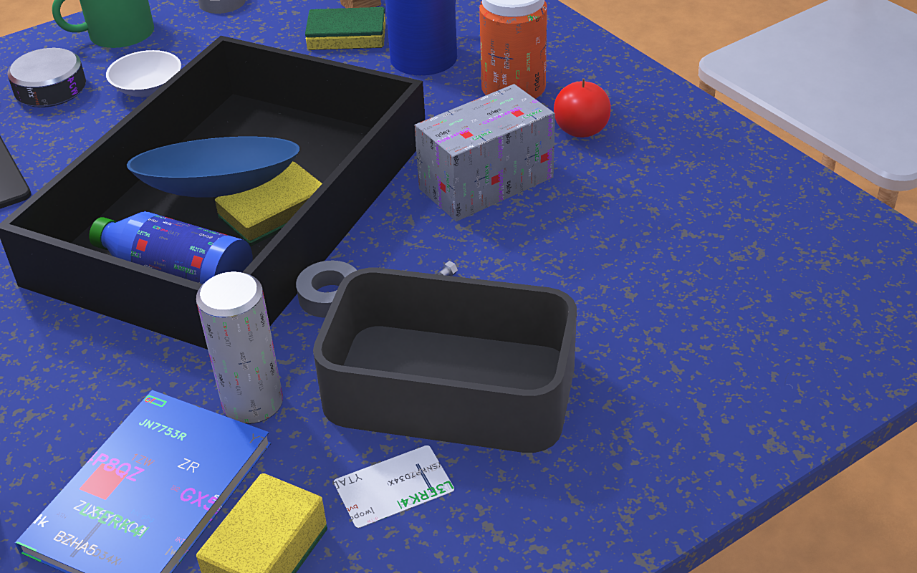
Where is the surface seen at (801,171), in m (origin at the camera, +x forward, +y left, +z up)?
(1.273, -0.364, 0.122)

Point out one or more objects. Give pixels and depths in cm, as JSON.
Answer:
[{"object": "bin", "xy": [448, 347], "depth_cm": 108.9}, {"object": "bowl", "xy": [142, 71], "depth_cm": 145.8}]

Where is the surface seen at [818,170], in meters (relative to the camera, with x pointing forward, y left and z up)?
(1.273, -0.382, 0.123)

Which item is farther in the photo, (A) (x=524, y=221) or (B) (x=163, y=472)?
(A) (x=524, y=221)

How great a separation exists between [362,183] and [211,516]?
40.4 centimetres

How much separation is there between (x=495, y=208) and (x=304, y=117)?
27.8 cm

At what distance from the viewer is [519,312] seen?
1064 millimetres

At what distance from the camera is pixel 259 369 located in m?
0.99

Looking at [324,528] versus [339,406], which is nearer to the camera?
[324,528]

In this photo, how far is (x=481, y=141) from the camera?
1191 millimetres

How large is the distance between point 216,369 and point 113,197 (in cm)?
35.6

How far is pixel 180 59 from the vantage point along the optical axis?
1.49 m

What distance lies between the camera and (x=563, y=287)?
114.9 centimetres

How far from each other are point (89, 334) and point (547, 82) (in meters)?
0.61

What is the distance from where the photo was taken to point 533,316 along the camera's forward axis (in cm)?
106.4

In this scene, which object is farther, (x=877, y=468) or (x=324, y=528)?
(x=877, y=468)

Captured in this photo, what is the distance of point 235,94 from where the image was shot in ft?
4.65

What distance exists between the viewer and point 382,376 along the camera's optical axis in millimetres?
973
